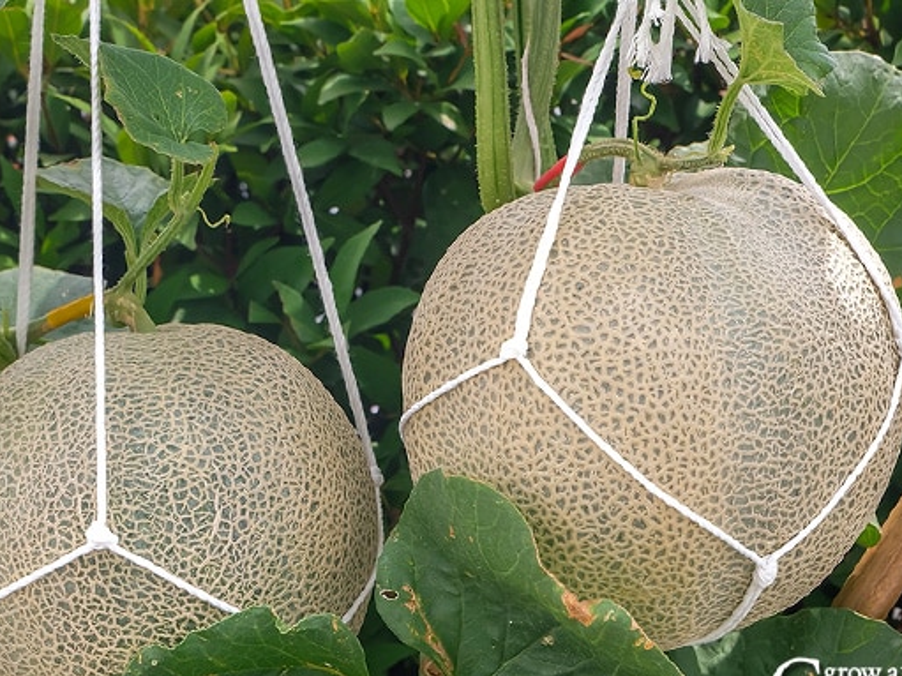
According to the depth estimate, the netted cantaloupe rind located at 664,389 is 602 millimeters from the camera.
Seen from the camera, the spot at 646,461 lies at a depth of 604 millimeters.
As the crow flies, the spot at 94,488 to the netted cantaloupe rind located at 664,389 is 183 millimeters.
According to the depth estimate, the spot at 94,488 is 630 millimeters from the camera.
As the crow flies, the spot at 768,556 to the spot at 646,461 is 54 millimeters.
